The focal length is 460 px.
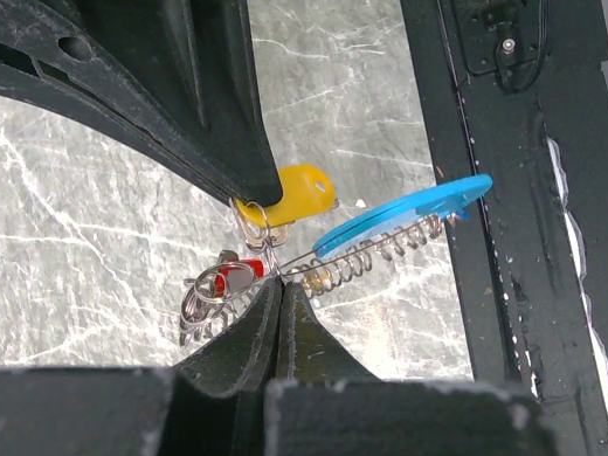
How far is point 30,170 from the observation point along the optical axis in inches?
22.33

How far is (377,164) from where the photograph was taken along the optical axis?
0.441 metres

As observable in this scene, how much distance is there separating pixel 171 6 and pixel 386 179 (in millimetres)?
314

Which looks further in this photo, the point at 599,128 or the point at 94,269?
the point at 94,269

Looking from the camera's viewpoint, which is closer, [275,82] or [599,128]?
[599,128]

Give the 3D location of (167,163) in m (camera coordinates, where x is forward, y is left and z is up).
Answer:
(0.157, 0.047, 0.022)

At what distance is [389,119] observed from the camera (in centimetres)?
43.9

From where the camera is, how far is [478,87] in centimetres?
41.4

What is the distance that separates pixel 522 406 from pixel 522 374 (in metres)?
0.423

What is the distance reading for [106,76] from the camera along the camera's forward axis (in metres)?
0.132

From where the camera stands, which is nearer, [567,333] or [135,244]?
[567,333]

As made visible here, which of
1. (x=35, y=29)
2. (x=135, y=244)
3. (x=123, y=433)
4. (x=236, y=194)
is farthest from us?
(x=135, y=244)

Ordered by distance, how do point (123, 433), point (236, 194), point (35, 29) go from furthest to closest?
1. point (236, 194)
2. point (35, 29)
3. point (123, 433)

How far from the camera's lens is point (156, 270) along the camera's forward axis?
20.09 inches

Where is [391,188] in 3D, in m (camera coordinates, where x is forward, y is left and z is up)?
(0.437, -0.083, 0.037)

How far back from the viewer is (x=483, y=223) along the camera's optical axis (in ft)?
1.362

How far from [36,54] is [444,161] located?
1.192 ft

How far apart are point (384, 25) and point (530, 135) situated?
172 mm

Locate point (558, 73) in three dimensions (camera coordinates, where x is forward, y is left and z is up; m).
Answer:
(0.393, -0.219, 0.133)

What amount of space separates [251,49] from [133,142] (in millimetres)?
54

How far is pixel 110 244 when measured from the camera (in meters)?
0.529

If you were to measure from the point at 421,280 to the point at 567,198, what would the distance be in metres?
0.143

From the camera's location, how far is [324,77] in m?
0.459
